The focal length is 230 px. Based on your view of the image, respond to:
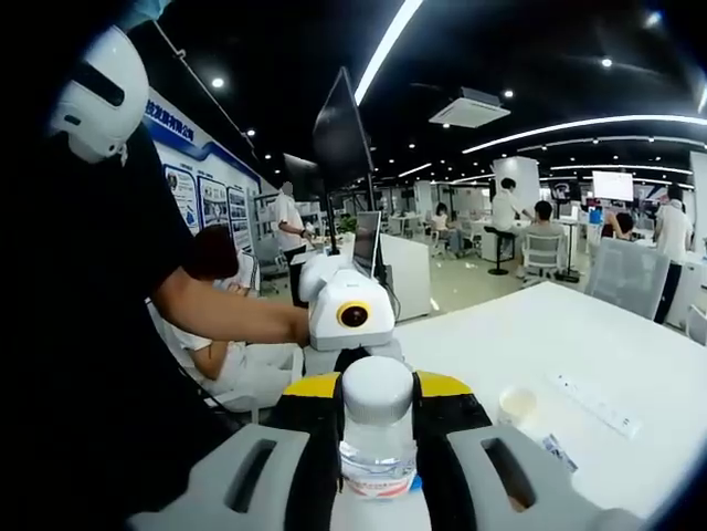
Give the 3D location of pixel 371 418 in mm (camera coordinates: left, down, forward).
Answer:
(1, 68, 93)

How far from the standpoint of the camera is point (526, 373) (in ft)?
1.491

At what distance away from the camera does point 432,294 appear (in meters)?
3.024

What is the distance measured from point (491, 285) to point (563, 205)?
189.8 centimetres

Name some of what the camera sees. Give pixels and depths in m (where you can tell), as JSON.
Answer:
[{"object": "strip", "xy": [598, 406]}, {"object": "cup", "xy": [516, 404], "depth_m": 0.305}, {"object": "white cap", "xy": [377, 391], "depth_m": 0.094}]

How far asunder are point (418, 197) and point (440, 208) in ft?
2.251

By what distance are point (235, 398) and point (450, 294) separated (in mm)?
2712

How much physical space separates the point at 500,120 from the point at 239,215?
522.0 centimetres

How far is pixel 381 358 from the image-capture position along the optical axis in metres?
0.110

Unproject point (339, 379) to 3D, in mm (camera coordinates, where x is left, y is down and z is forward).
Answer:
(17, 52, 102)

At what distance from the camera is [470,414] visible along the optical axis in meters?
0.070

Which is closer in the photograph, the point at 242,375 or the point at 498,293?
the point at 242,375

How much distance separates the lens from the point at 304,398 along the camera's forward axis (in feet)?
0.269

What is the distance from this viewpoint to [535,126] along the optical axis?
118.87 inches

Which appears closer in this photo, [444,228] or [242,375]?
[242,375]

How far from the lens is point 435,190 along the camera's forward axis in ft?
18.112

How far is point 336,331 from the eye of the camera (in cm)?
19.0

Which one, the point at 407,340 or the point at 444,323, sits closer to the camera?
the point at 407,340
